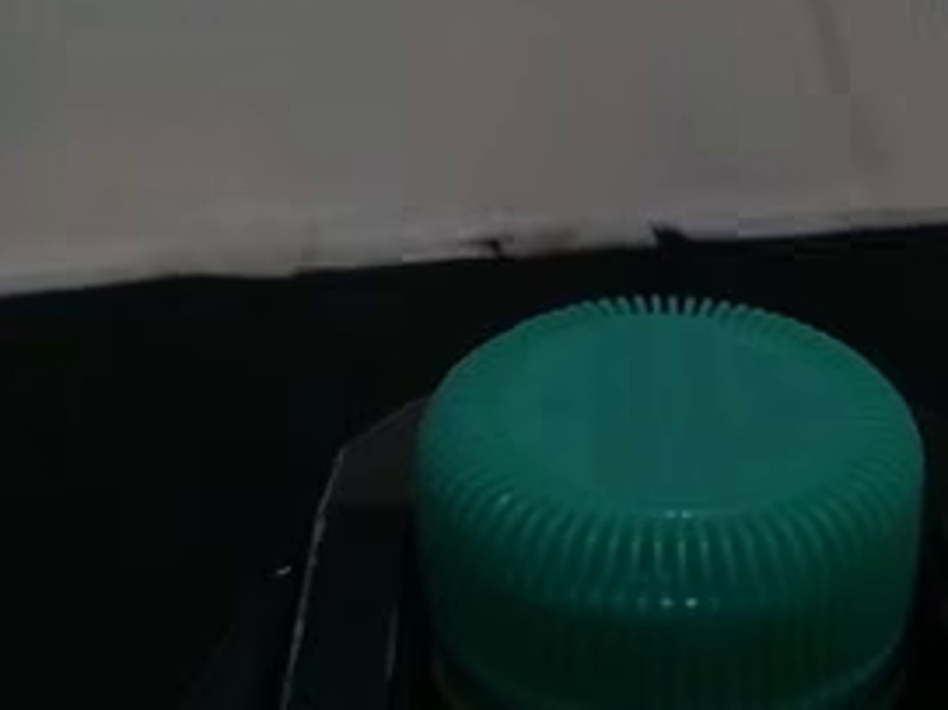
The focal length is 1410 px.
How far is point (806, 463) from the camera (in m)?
0.070
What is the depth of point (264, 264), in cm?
67.5
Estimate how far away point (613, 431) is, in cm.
7.1
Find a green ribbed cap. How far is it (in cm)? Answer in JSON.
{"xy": [666, 484], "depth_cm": 6.8}
